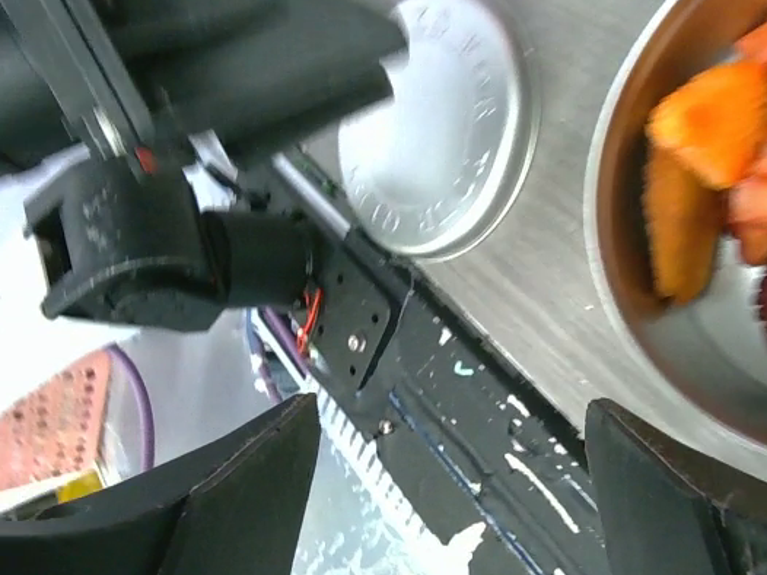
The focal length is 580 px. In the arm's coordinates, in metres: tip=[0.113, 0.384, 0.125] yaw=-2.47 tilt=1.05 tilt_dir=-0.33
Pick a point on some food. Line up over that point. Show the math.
Food: at (715, 136)
Where the gripper would land: (646, 372)
Error right in the image ≈ 0.044 m
Error up in the image ≈ 0.075 m
Image right, in the arm's axes = (cos(yaw), sin(yaw)) = (cos(-2.47), sin(-2.47)) = (-0.783, -0.622)
Image up, in the arm's axes = (-sin(yaw), cos(yaw)) = (0.622, -0.783)
Move = error right · image right + error up · image up = 0.044 · (-0.783, -0.622) + 0.075 · (0.622, -0.783) = (0.012, -0.086) m
Goal = tip + move = (0.113, 0.384) + (0.012, -0.086) = (0.125, 0.298) m
Length of the move = √(0.012² + (-0.086)²) = 0.087 m
Already lined up (within 0.02 m)? 0.087 ≥ 0.02, so no
